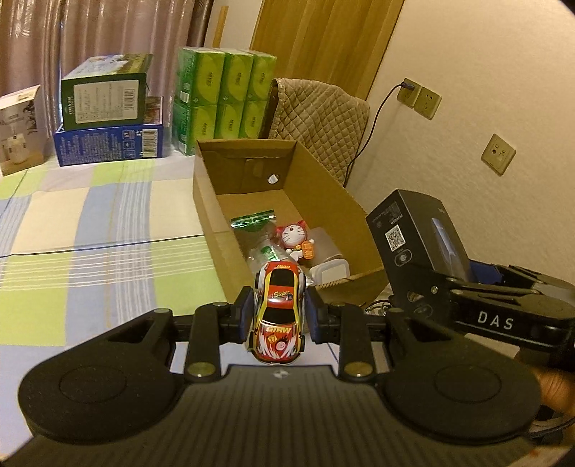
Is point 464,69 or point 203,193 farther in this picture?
point 464,69

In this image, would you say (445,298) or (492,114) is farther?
(492,114)

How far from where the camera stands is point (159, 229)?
444mm

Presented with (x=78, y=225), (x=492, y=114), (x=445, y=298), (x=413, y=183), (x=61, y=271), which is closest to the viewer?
(x=445, y=298)

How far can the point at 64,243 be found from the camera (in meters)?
0.354

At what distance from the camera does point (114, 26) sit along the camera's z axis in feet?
2.997

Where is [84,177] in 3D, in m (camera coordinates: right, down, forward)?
(-0.441, -0.113, 0.476)

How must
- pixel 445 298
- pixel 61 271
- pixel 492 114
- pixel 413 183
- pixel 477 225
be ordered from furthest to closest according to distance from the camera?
pixel 413 183 → pixel 477 225 → pixel 492 114 → pixel 61 271 → pixel 445 298

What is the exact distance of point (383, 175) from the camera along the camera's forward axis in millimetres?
942

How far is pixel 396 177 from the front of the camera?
88.8 cm

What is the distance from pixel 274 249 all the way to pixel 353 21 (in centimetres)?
81.1

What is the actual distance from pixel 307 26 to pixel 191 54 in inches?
16.13

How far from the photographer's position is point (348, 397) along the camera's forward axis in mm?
50

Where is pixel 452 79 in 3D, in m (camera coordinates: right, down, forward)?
(0.527, -0.457, 0.607)

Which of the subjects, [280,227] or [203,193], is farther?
[280,227]

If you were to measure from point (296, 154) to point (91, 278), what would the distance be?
453 mm

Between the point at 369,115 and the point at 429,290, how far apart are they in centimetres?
95.9

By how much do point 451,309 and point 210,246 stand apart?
36.8 centimetres

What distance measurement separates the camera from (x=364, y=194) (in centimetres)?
104.5

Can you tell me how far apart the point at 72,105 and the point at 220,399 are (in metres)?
0.638

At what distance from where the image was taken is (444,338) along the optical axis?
69 mm

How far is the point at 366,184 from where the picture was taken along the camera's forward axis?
3.374ft

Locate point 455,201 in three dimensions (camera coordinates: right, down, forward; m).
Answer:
(0.532, -0.082, 0.689)
